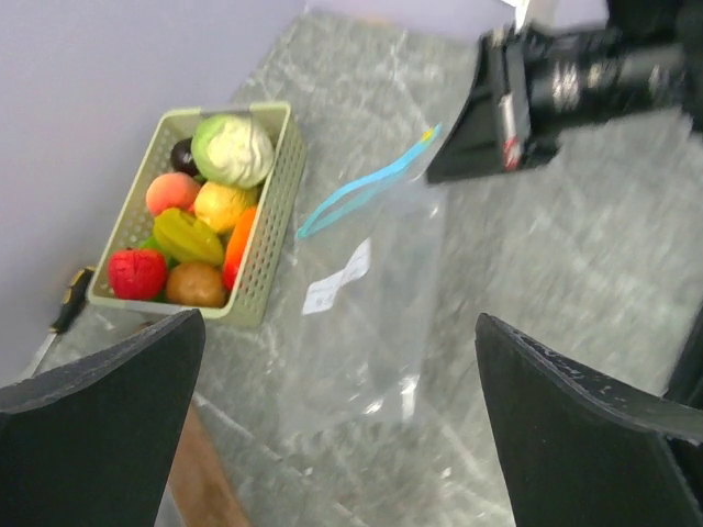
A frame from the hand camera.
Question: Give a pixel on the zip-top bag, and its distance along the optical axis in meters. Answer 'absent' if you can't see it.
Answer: x=366, y=306, 0.551 m

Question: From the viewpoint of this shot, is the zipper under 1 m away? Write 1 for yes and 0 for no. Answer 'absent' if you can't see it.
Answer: 1

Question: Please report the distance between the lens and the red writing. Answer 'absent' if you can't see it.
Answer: absent

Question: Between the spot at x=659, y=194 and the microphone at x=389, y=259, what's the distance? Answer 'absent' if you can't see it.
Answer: absent

